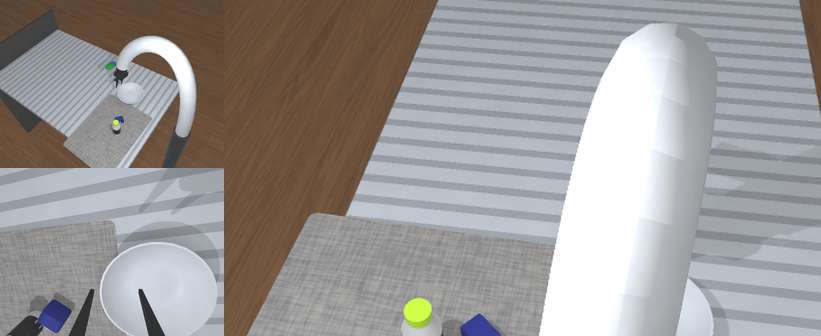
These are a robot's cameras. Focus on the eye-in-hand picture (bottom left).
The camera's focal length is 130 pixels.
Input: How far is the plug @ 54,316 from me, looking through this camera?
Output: 22.9 centimeters
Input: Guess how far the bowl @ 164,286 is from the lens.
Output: 21.4 centimeters
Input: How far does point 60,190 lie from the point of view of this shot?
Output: 20.5 centimeters
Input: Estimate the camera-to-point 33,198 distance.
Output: 21.5 centimeters
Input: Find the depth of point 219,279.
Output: 20.3 centimeters
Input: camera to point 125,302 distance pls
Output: 22.5 centimeters
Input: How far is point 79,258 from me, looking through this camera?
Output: 22.9 centimeters
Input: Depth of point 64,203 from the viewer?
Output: 20.9 centimeters
